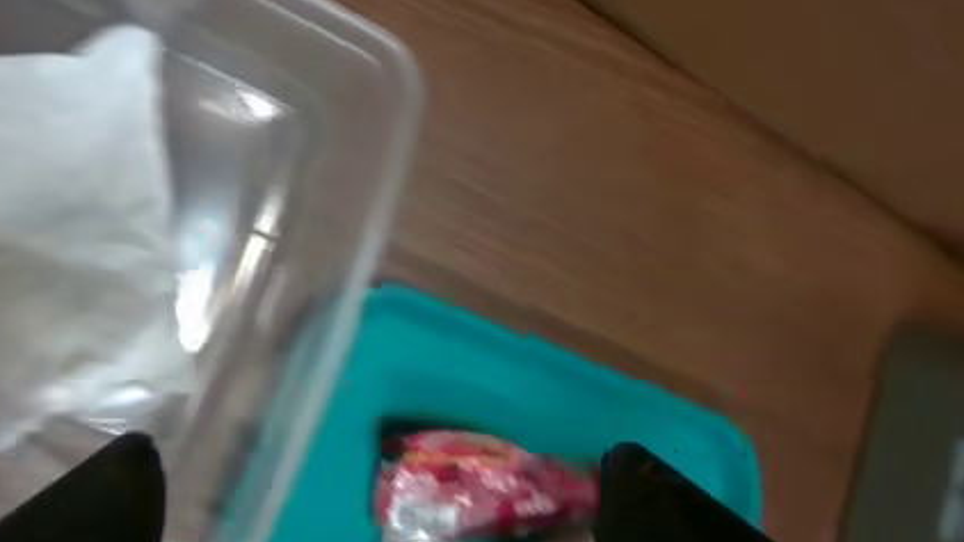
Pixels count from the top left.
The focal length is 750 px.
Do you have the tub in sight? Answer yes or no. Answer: yes
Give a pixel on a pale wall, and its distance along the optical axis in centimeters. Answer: not in frame
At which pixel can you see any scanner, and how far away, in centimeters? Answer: no scanner in this image
